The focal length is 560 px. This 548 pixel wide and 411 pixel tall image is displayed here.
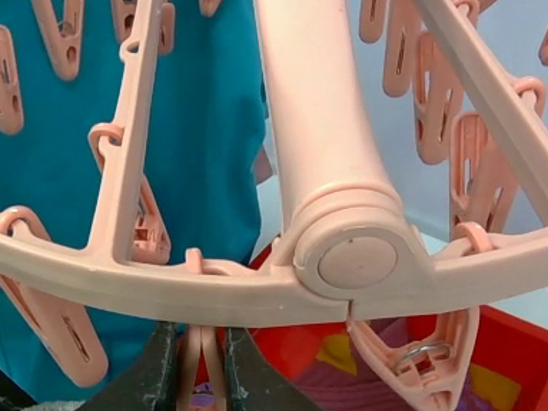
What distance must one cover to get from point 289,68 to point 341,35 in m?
0.018

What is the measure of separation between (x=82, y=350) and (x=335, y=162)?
0.105 m

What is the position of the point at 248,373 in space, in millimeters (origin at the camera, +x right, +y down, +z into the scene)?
(-5, 31, 102)

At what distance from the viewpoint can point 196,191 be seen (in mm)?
488

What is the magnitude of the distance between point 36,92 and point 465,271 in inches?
12.31

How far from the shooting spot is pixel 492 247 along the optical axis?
0.423 ft

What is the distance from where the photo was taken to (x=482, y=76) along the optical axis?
0.549ft

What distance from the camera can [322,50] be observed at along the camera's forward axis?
0.149 meters

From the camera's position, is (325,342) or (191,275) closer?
(191,275)

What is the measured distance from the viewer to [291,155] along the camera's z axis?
0.435 ft

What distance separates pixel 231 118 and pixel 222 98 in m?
0.018

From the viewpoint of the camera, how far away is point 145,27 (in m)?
0.218

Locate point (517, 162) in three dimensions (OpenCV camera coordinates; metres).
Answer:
(0.062, -0.011, 0.153)

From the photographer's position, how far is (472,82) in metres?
0.171

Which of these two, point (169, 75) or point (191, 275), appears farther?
point (169, 75)

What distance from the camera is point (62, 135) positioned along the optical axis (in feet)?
1.243

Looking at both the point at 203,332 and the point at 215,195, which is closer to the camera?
the point at 203,332
